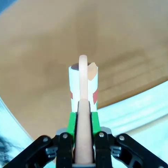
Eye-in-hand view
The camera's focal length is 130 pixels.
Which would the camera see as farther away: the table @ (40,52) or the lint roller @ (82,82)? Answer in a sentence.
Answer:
The table lies farther out.
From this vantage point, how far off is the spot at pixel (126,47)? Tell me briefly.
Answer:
Maybe 30 cm.
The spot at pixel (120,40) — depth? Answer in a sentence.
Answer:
It's 29 cm away.
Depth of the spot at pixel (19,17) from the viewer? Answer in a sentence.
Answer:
It's about 26 cm away.
